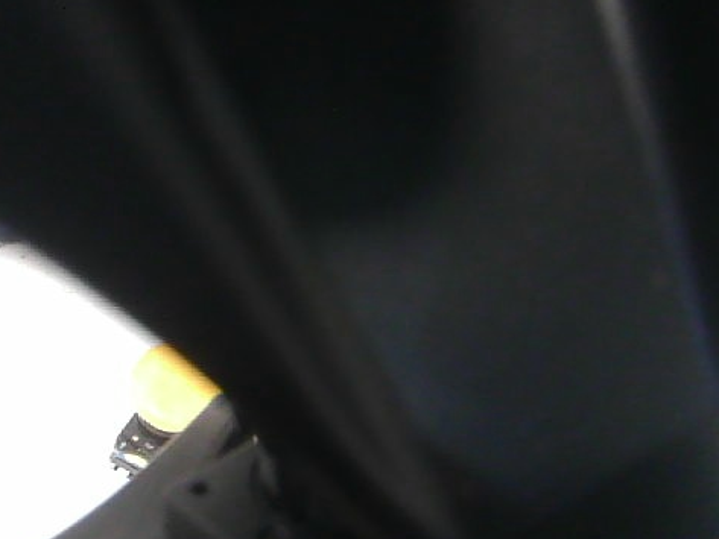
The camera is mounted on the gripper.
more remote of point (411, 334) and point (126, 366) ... point (126, 366)
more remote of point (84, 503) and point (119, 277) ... point (84, 503)
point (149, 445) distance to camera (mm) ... 327
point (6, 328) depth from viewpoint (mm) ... 373
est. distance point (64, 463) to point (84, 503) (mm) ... 21
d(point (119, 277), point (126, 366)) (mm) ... 358
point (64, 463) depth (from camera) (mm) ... 346
